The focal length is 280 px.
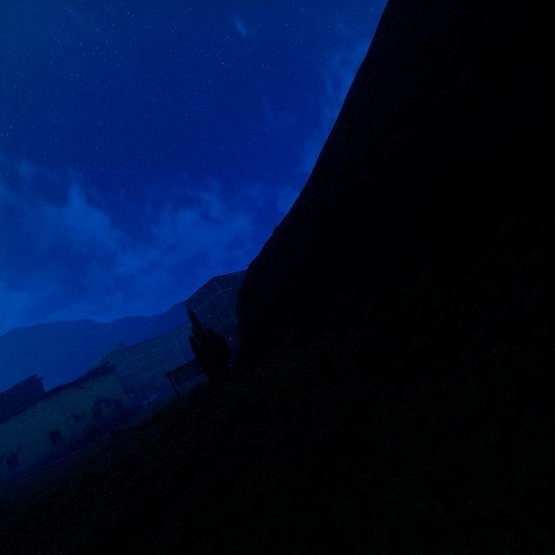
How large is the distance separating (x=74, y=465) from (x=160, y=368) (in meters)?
42.2

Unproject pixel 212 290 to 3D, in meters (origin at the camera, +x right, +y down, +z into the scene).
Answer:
(-9.31, 1.79, 39.47)

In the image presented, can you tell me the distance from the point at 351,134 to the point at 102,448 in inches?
933

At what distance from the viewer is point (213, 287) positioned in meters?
39.2

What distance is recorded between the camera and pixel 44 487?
1442 cm

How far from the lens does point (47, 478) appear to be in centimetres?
1866

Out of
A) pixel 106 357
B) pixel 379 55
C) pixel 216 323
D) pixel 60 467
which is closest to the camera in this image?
pixel 379 55

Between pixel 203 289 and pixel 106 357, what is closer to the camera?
pixel 203 289

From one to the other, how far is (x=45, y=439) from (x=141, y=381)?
21.3 meters

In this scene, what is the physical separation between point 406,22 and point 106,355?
65061 mm

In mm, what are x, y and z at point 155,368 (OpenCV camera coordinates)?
(-24821, 18638, 56531)

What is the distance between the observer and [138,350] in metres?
55.6

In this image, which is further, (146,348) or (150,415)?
(146,348)

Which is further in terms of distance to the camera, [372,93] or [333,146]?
[333,146]

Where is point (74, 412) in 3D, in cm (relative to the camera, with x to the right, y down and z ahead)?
(-2402, 1593, 3278)

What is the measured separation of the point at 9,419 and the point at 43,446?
17.8 feet

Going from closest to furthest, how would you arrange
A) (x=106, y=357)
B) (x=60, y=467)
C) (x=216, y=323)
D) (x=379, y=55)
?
1. (x=379, y=55)
2. (x=60, y=467)
3. (x=216, y=323)
4. (x=106, y=357)

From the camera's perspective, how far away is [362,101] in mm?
13578

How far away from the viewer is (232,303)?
39.1 m

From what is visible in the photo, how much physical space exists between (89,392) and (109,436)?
1478 cm

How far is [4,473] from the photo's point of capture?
3178 cm

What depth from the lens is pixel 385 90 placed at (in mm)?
12430

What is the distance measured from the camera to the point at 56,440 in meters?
33.3
